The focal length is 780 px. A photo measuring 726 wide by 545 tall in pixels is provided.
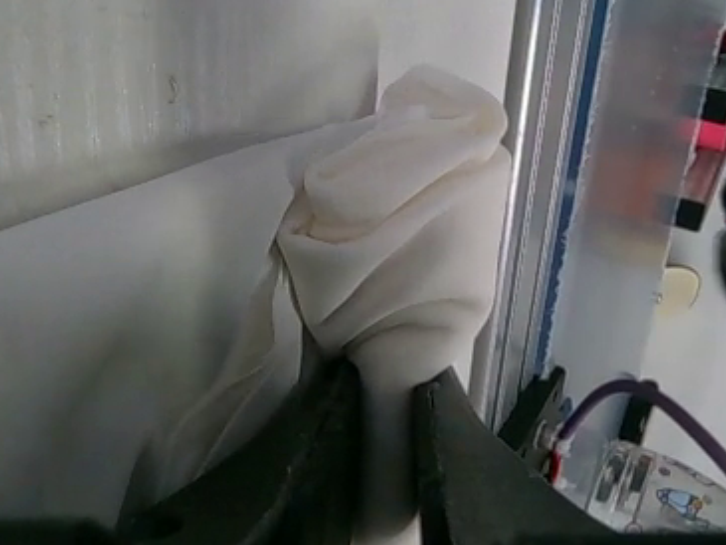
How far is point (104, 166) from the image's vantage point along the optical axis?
8.5cm

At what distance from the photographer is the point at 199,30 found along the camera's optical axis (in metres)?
0.09

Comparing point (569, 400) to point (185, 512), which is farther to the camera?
point (569, 400)

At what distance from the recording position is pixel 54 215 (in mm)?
80

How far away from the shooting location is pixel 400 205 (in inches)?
4.68

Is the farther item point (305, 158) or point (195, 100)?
point (305, 158)

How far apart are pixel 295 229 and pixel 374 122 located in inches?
0.93

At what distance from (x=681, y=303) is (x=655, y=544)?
1.44 m

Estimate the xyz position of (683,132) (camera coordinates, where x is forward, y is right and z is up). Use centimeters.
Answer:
(51.9, 22.3, 9.8)

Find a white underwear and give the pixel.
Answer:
[388,223]

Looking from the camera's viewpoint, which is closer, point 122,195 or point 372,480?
point 122,195

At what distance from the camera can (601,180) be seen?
1.049 feet

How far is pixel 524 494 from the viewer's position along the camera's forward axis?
8.3 centimetres

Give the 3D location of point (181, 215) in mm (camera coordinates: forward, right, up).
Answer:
(98, -22, 7)

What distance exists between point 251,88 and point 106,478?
53 mm

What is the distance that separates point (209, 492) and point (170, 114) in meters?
0.04

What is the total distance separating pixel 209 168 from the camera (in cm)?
10.1

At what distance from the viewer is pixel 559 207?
0.27m
